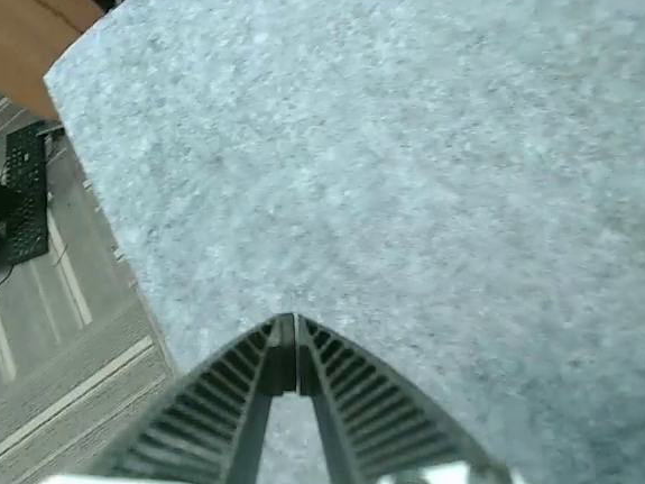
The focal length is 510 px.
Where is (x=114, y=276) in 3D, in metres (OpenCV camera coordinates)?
(-0.481, 0.081, 1.179)

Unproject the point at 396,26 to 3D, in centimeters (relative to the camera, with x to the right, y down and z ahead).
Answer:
(3.9, -11.2, 26.5)

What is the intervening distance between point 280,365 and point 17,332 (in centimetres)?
134.2

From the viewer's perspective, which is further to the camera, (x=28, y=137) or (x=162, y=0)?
(x=28, y=137)

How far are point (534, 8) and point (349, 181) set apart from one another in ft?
0.391

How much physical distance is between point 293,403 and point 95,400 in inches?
40.61

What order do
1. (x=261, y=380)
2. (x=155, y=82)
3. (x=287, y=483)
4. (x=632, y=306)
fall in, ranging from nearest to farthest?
1. (x=261, y=380)
2. (x=632, y=306)
3. (x=287, y=483)
4. (x=155, y=82)

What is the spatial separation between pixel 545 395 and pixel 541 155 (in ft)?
0.328

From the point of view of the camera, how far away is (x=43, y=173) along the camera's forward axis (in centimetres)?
134.5

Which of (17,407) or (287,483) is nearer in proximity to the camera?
(287,483)

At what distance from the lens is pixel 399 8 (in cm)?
26.7

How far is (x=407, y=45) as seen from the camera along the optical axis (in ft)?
0.849

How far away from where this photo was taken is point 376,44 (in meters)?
0.266

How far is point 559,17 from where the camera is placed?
0.235 m

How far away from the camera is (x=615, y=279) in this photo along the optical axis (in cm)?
19.7

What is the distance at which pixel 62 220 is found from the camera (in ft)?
4.219

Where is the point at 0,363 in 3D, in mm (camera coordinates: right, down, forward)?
(-774, 291, 1223)

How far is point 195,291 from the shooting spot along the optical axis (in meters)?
0.260

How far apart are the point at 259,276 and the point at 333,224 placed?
0.148ft

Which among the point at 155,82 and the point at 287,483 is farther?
the point at 155,82

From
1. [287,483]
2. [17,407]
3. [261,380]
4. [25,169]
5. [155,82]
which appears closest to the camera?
[261,380]

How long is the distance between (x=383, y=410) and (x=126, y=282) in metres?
1.164

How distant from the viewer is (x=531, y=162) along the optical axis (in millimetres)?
221
